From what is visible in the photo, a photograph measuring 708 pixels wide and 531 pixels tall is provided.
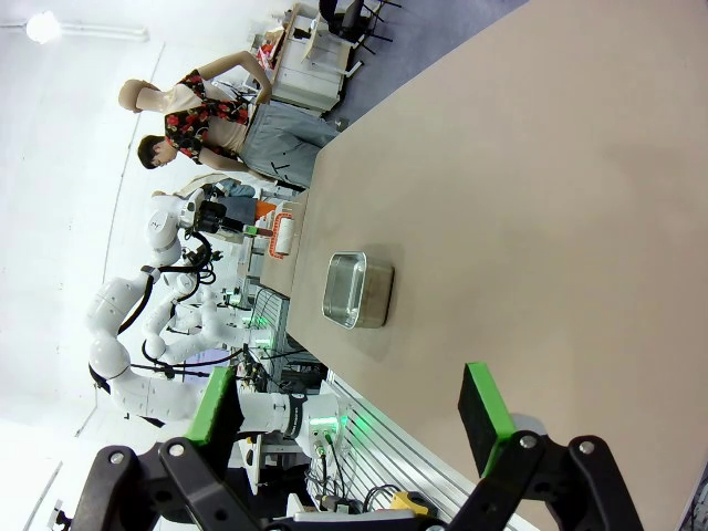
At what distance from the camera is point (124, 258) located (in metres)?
4.203

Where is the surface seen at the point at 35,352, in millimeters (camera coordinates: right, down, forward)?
(-4041, 1003, 3847)

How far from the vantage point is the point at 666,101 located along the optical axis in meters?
0.241

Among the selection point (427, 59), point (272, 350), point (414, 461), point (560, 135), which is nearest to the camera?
point (560, 135)

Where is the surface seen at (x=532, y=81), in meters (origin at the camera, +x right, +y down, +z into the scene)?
(0.209, -0.226, 0.403)

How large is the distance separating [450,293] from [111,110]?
4835 mm

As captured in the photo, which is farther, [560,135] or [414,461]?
[414,461]

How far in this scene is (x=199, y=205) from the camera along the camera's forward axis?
1073 millimetres

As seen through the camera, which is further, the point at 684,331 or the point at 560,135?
the point at 560,135

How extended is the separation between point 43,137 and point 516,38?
5.125m

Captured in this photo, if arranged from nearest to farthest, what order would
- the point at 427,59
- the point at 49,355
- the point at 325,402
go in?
1. the point at 325,402
2. the point at 427,59
3. the point at 49,355

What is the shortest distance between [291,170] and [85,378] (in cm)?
441.0

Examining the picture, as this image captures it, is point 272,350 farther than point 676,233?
Yes

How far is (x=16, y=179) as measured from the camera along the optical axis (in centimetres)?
343.8

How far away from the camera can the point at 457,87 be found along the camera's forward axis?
0.556m

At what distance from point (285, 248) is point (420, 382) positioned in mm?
700

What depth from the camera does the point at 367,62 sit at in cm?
351.4

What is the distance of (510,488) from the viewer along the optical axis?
0.079 m

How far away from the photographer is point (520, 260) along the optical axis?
395mm

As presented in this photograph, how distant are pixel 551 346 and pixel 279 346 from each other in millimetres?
1998

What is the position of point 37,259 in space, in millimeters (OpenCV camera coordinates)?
(-3822, -163, 3731)

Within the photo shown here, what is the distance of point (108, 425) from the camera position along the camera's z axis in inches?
159.03

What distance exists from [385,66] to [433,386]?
10.512 feet
